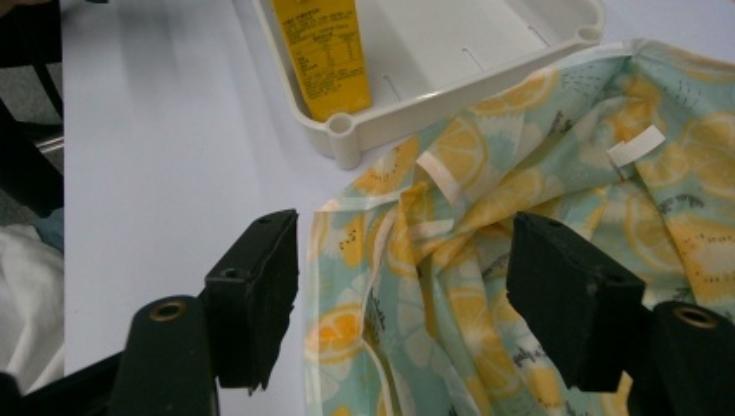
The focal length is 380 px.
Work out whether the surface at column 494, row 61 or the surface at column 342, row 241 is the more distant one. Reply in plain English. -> Comparing how far the surface at column 494, row 61 and the surface at column 342, row 241 are from the camera, the farther is the surface at column 494, row 61.
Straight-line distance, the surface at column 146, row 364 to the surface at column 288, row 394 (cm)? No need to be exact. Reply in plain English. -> The distance separating the surface at column 146, row 364 and the surface at column 288, row 394 is roughly 14 cm.
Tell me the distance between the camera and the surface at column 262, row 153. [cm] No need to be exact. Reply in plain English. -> The estimated depth of the surface at column 262, row 153 from the camera is 25 cm.
